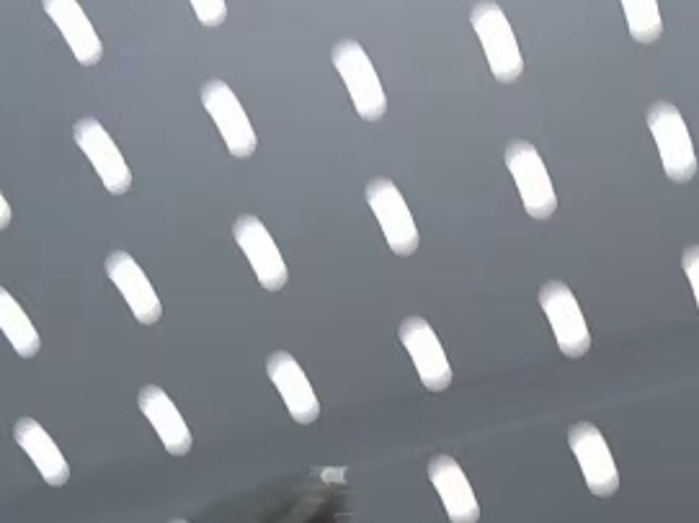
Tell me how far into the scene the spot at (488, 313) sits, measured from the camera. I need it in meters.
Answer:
The spot at (488, 313) is at a depth of 0.169 m.
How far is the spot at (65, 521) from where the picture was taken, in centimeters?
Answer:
Seen from the camera, the spot at (65, 521) lies at a depth of 18.1 cm.
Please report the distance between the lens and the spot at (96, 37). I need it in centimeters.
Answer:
The camera sees the spot at (96, 37) at a depth of 19.4 cm.
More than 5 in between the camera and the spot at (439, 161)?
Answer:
Yes
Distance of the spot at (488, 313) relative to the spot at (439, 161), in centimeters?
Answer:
The distance from the spot at (439, 161) to the spot at (488, 313) is 2.7 cm.
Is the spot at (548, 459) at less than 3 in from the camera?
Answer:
No
